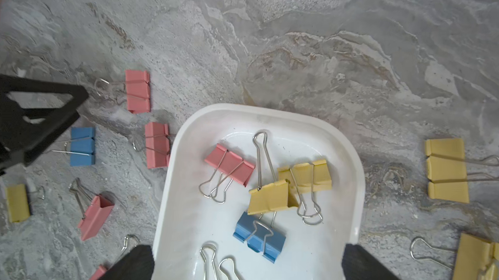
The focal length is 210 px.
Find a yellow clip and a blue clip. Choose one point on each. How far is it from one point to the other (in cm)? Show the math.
Yellow clip: pixel (18, 210), depth ≈ 31.0 cm
Blue clip: pixel (83, 134), depth ≈ 29.2 cm
Difference across the image ≈ 15.3 cm
Depth difference = 31.0 - 29.2 = 1.8 cm
Total distance = √(difference across the image² + depth difference²) = √(15.3² + 1.8²) = 15.4 cm
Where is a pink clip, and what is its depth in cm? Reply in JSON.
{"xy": [137, 78], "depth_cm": 27.2}
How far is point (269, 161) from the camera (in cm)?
23.2
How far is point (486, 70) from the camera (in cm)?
19.2
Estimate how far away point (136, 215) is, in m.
0.28
